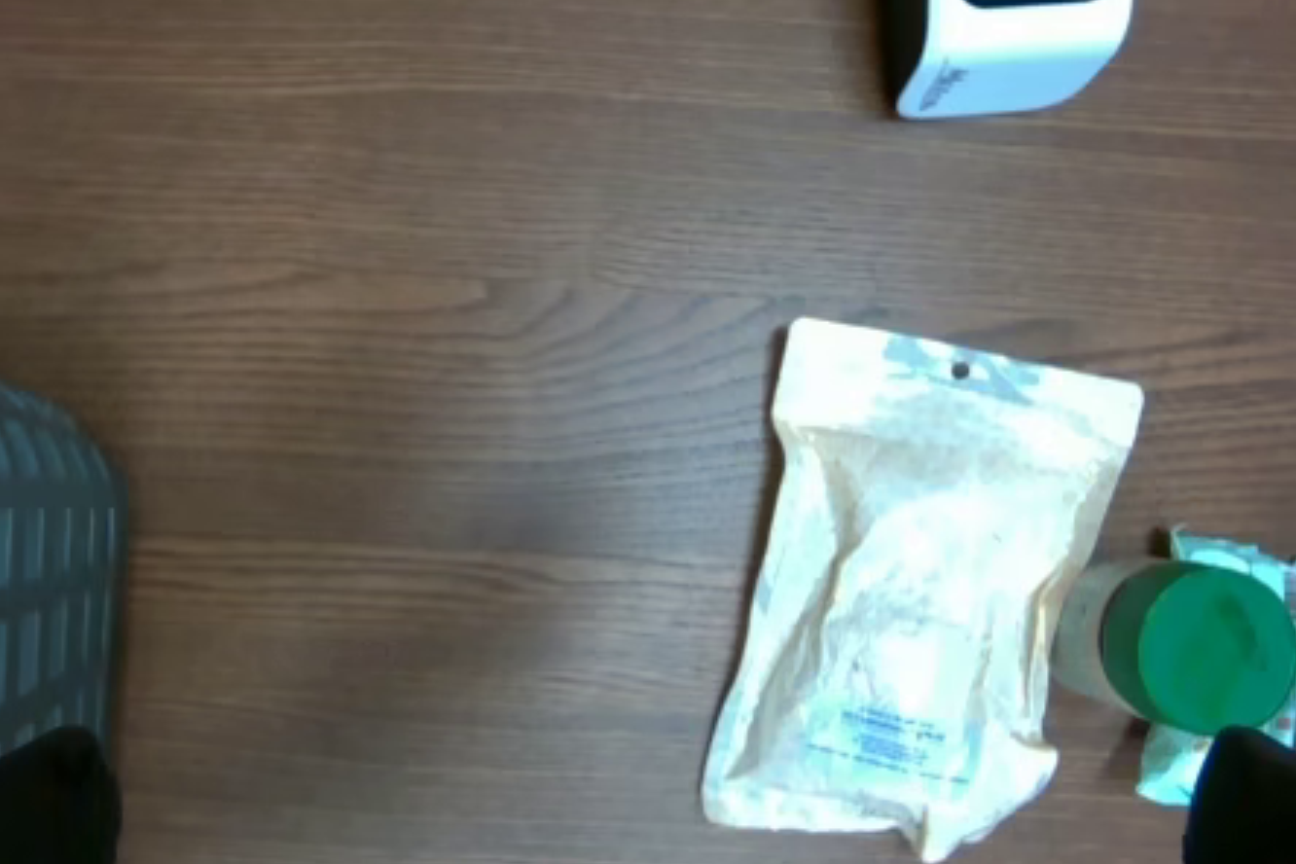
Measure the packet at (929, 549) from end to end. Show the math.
Real span ≈ 21.7 cm
Edge pixels: (877, 829), (967, 350)
Apparent span = √((967 - 877)² + (829 - 350)²) = 487 px
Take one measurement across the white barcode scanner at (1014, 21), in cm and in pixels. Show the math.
Real span ≈ 9.9 cm
Edge pixels: (885, 21), (1128, 21)
Apparent span = 1128 - 885 = 243 px
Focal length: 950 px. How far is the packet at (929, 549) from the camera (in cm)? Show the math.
Depth = focal length · real span / apparent span = 950 · 21.7 / 487 = 42.3 cm
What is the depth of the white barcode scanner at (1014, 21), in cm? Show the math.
Depth = focal length · real span / apparent span = 950 · 9.9 / 243 = 38.7 cm
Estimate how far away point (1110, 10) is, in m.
0.391
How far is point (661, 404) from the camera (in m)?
0.435
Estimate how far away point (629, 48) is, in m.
0.440
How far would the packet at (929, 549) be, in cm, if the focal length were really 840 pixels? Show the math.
Depth = focal length · real span / apparent span = 840 · 21.7 / 487 = 37.4 cm
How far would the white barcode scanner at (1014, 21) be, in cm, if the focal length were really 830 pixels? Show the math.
Depth = focal length · real span / apparent span = 830 · 9.9 / 243 = 33.8 cm
